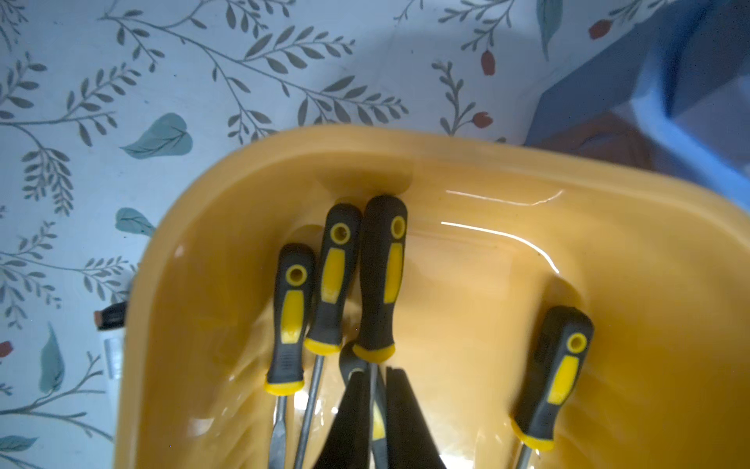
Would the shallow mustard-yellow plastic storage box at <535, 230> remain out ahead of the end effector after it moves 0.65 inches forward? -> yes
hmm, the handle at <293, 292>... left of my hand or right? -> left
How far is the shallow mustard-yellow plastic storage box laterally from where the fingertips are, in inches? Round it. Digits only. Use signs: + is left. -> -3
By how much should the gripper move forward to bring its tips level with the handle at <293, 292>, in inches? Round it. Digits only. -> 1
